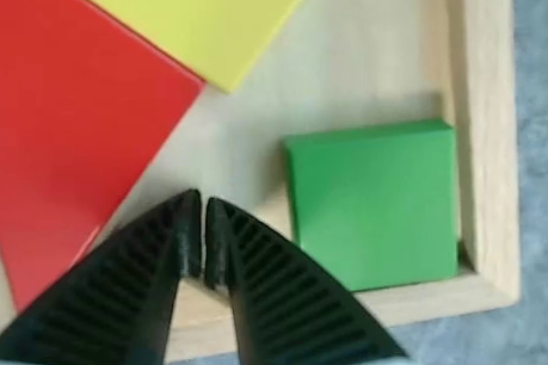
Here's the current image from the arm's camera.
- Suppose the green square gets flicked horizontally so it crosses the whole picture before leaving. Does it go left or right?
[1] left
[2] right
- [1]
- From the viewpoint of someone looking back toward the camera, is the green square on their left or right?
[1] right
[2] left
- [2]
